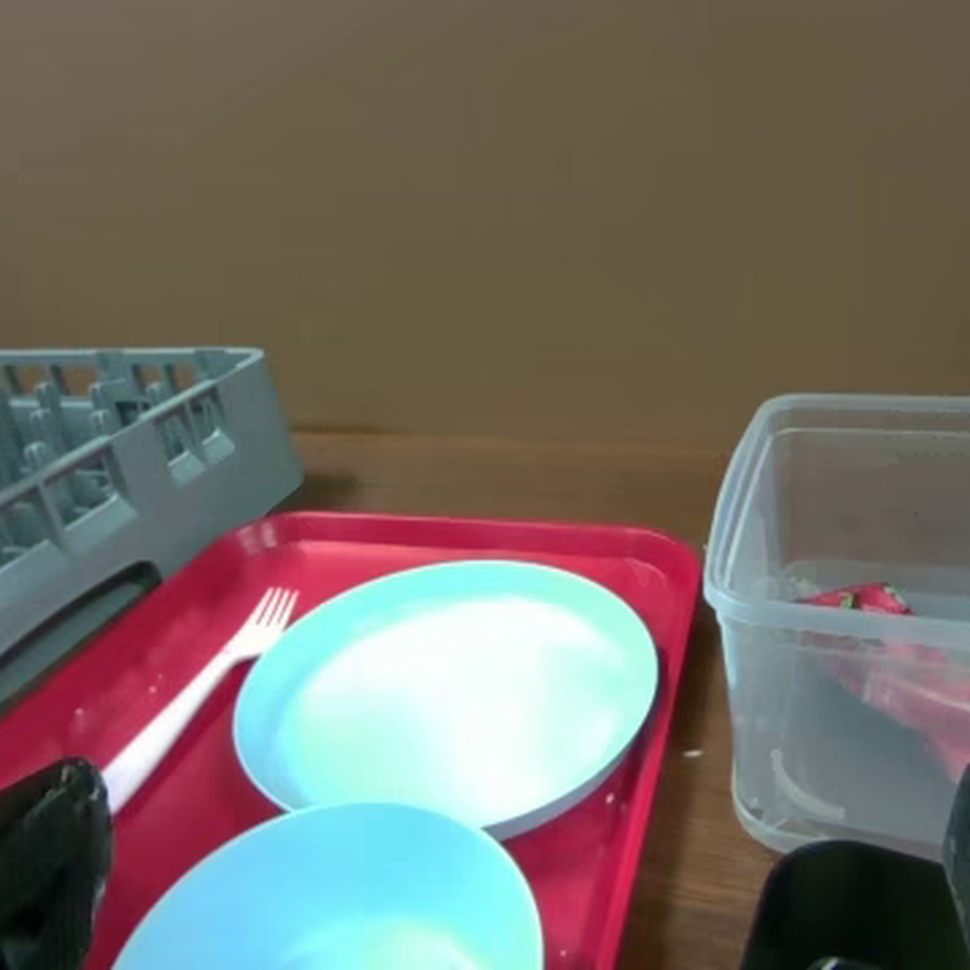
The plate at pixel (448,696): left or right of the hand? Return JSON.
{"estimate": "left"}
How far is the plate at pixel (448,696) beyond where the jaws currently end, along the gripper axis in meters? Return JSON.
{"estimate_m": 0.249}
